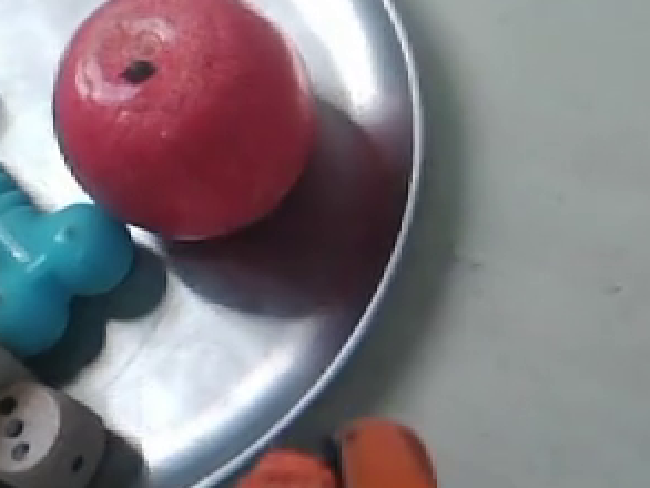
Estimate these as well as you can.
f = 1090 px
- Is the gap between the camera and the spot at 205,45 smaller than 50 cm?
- yes
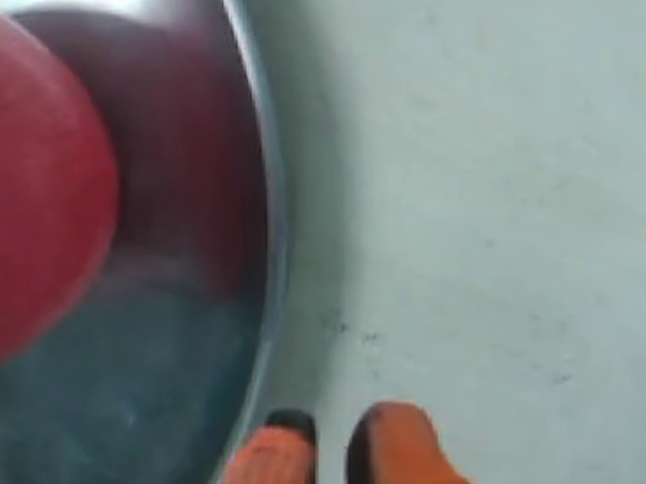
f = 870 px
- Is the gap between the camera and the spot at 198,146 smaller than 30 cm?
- yes
